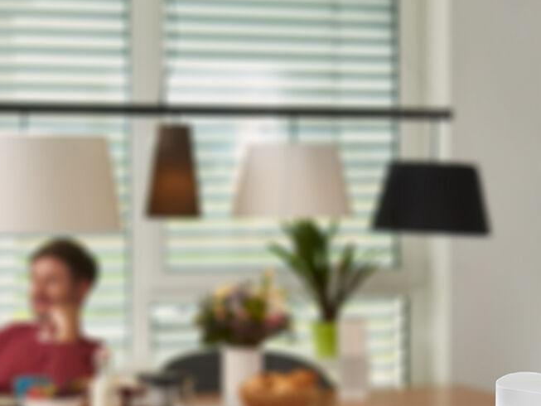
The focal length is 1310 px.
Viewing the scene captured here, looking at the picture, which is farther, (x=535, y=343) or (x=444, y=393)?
(x=444, y=393)

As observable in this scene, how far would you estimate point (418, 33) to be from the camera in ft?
12.3

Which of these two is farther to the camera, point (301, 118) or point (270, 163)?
point (301, 118)

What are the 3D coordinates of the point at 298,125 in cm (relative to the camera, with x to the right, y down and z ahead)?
(8, -23, 383)

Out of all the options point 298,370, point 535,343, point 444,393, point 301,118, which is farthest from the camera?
point 301,118

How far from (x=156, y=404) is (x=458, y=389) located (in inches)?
22.8

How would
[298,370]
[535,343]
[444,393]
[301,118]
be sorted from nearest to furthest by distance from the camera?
[535,343], [444,393], [298,370], [301,118]

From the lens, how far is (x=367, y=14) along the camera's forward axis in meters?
3.84

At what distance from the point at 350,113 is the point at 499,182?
230cm

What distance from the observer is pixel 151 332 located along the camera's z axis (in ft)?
12.3

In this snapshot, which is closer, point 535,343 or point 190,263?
point 535,343

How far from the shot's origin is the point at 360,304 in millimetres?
3840

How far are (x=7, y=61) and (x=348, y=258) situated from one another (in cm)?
110

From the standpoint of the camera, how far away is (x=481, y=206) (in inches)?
111

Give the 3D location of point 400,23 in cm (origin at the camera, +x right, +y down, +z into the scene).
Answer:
(37, -51, 375)

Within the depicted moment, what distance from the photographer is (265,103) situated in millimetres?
3791

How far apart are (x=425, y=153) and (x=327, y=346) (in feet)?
2.38

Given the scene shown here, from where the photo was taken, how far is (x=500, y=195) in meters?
0.70

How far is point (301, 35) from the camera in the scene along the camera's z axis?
3823mm

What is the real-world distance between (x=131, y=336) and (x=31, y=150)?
4.74 ft

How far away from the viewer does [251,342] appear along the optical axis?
2769 millimetres

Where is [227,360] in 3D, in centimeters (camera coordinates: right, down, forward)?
(-9, 33, 279)

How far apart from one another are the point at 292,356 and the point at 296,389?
30.1 inches
